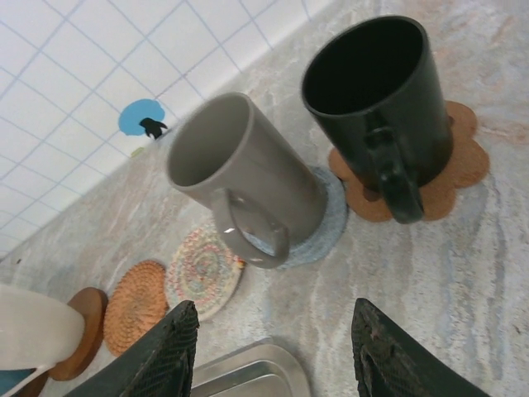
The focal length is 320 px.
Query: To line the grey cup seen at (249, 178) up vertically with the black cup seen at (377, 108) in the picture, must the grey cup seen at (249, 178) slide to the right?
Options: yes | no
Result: yes
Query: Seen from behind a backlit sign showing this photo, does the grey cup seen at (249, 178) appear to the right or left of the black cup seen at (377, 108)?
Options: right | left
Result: right
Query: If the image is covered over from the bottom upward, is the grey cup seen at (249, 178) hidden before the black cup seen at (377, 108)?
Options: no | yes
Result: yes
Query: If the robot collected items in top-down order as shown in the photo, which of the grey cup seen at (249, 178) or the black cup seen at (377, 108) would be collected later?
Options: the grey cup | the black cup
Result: the grey cup
